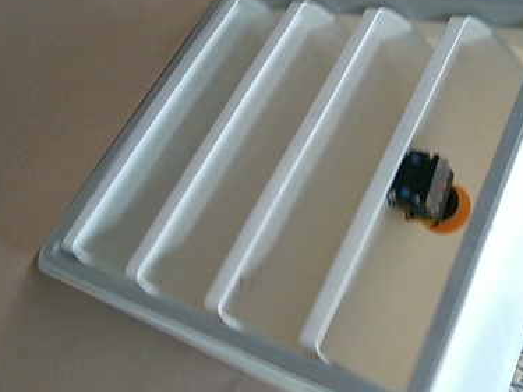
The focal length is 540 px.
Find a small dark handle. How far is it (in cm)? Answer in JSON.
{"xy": [428, 190], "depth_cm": 32.2}
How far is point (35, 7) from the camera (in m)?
0.333
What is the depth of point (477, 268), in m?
0.277
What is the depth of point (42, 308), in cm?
38.9
